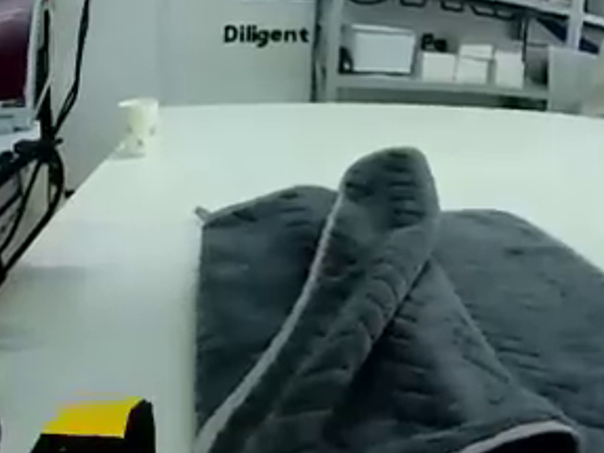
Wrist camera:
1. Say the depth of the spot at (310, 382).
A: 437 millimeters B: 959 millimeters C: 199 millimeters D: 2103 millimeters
C
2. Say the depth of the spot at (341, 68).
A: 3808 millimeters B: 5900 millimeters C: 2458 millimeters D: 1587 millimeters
C
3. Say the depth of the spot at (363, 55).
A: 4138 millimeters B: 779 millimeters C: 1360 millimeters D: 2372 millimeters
D
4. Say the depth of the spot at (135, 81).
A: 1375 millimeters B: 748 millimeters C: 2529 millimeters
C
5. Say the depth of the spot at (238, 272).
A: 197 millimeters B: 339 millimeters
B
